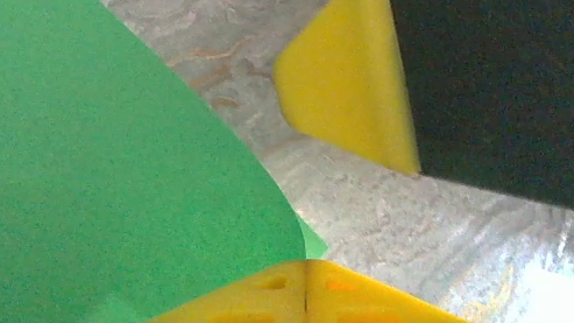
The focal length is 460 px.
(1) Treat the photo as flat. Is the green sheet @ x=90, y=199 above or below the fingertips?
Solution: In the photo, the green sheet @ x=90, y=199 is above the fingertips.
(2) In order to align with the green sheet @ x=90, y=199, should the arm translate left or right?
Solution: Looks like left.
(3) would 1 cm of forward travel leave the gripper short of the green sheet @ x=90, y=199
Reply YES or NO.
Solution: YES
